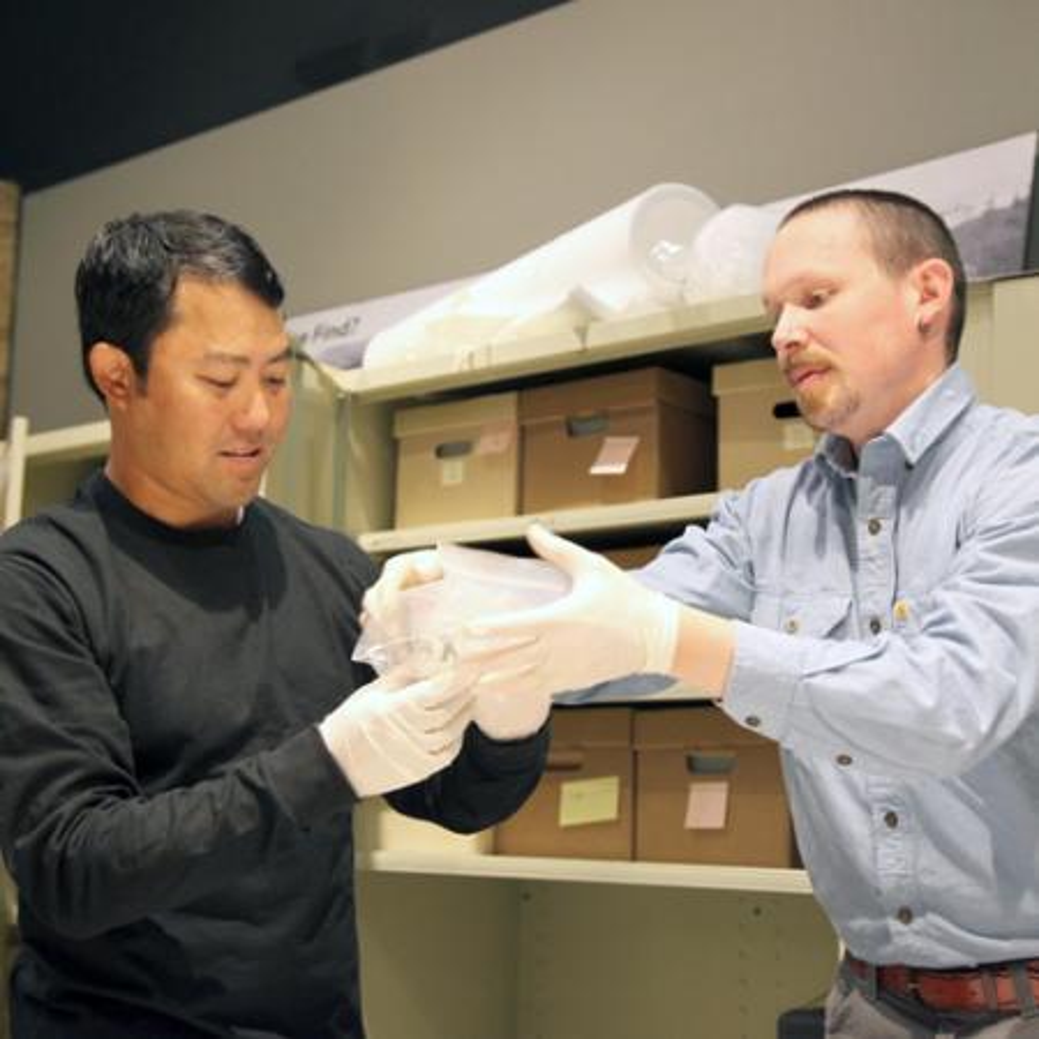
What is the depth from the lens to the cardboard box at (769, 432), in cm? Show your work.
Edge pixels: (740, 361), (740, 487)
True size parallel to the image plane ≈ 20.5 cm
Size in the image = 487 − 361 = 126 px
Focal length ≈ 1450 px
Distance from the camera = focal length × true size / size in the image = 1450 × 20.5 / 126 = 235.9 cm
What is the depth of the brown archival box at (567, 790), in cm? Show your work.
Edge pixels: (562, 710), (562, 858)
True size parallel to the image plane ≈ 25.5 cm
Size in the image = 858 − 710 = 148 px
Distance from the camera = focal length × true size / size in the image = 1450 × 25.5 / 148 = 249.8 cm
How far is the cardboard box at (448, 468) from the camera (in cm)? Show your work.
Edge pixels: (458, 401), (458, 522)
True size parallel to the image plane ≈ 22.8 cm
Size in the image = 522 − 401 = 121 px
Distance from the camera = focal length × true size / size in the image = 1450 × 22.8 / 121 = 273.2 cm
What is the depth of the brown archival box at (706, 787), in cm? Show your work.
Edge pixels: (634, 789), (785, 789)
True size parallel to the image plane ≈ 24.5 cm
Size in the image = 785 − 634 = 151 px
Distance from the camera = focal length × true size / size in the image = 1450 × 24.5 / 151 = 235.3 cm
